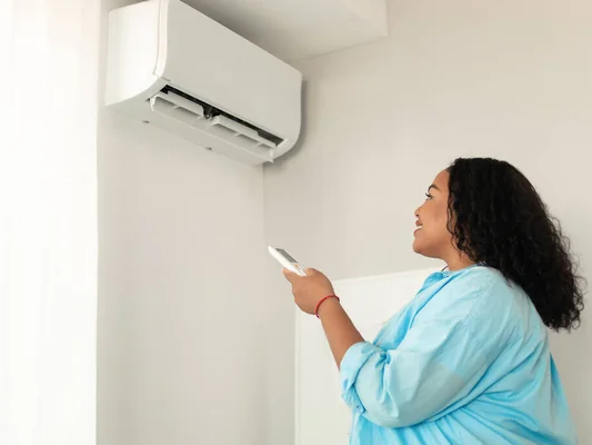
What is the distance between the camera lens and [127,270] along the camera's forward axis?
1697 millimetres

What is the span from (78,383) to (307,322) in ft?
2.43

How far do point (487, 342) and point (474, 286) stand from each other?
0.09 metres

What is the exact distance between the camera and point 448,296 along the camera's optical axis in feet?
3.82

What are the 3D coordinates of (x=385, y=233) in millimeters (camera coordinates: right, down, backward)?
(230, 27, -1927)

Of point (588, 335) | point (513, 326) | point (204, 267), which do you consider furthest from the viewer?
point (204, 267)

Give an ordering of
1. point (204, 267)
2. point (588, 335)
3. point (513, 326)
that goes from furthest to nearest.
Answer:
point (204, 267) > point (588, 335) > point (513, 326)

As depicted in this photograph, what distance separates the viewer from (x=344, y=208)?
2.01m

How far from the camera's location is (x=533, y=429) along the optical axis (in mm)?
1158

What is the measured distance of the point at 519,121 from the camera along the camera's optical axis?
178 cm

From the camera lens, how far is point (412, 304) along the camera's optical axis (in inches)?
49.4

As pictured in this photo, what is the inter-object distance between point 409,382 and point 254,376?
0.98 metres

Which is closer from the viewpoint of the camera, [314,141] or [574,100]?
[574,100]

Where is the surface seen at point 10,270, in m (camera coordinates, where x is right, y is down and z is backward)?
(-0.50, 0.08, -1.31)

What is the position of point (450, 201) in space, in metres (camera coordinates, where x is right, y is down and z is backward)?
(0.27, -0.04, -1.34)

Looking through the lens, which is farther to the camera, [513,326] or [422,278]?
[422,278]

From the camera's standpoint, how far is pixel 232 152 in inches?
79.3

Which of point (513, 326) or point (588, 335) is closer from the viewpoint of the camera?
point (513, 326)

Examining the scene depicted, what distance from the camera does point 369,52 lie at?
6.78 ft

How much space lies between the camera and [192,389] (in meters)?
1.81

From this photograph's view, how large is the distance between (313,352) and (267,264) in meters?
0.30

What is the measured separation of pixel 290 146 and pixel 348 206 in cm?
23

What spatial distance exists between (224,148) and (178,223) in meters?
0.25
